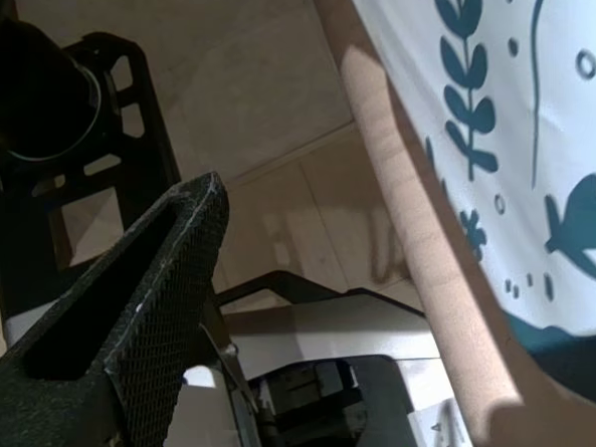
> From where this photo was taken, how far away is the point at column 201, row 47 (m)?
1.41 m
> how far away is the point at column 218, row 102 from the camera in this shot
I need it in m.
1.35 m
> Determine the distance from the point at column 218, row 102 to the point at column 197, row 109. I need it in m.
0.05 m
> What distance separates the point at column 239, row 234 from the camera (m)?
1.23 m
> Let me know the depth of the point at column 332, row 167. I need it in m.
1.20 m
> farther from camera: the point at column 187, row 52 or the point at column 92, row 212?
The point at column 187, row 52
